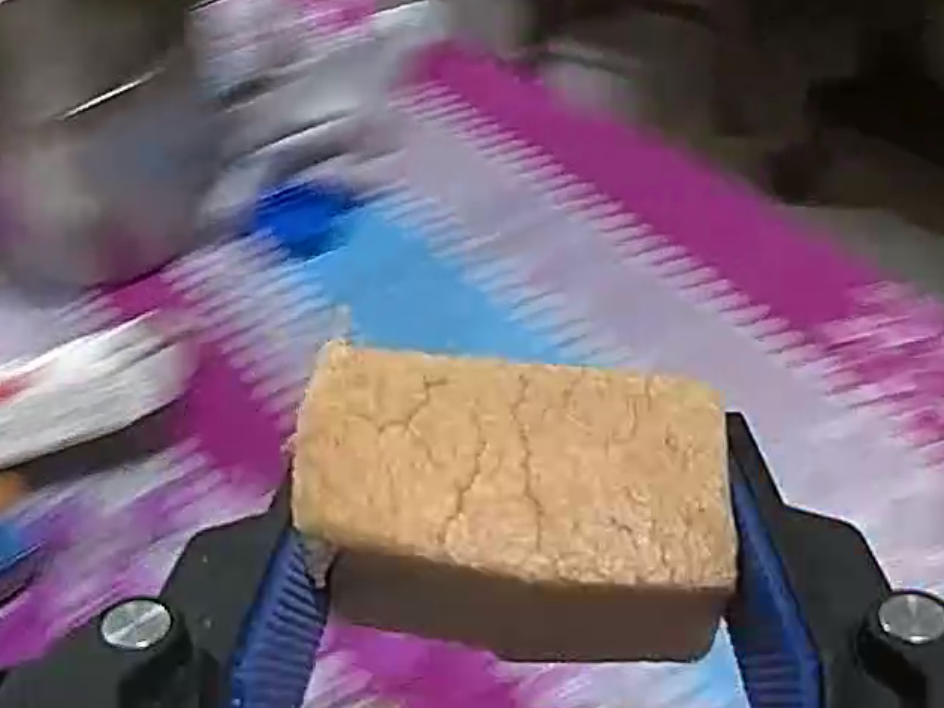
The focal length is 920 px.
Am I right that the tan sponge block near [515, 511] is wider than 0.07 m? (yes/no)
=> No.
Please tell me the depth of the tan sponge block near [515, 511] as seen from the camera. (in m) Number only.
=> 0.096
